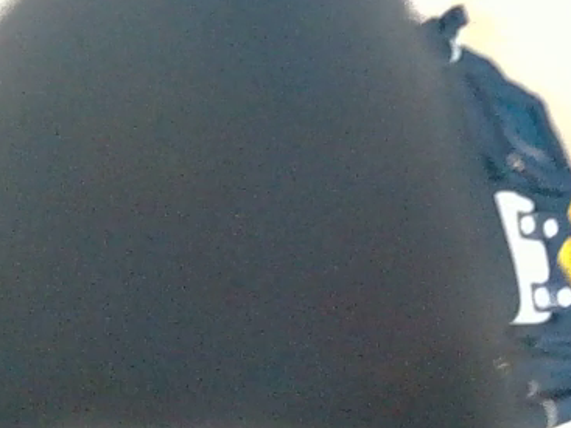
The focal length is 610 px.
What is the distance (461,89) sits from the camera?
1.896ft

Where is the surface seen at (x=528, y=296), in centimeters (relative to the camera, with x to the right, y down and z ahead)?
(19.5, 6.6, 49.6)

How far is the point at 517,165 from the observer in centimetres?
54.2

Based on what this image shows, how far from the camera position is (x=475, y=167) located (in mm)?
522

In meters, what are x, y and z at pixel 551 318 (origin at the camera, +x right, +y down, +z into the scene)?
(0.219, 0.086, 0.508)

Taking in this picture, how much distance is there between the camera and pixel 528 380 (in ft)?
1.664

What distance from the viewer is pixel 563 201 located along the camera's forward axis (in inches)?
22.11

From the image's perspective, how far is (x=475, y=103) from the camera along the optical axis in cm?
56.6

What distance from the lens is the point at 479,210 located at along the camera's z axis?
0.502m

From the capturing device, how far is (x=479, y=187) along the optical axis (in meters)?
0.512

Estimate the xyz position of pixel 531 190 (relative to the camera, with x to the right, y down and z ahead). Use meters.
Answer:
(0.214, -0.020, 0.536)

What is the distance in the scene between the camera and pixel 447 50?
625mm
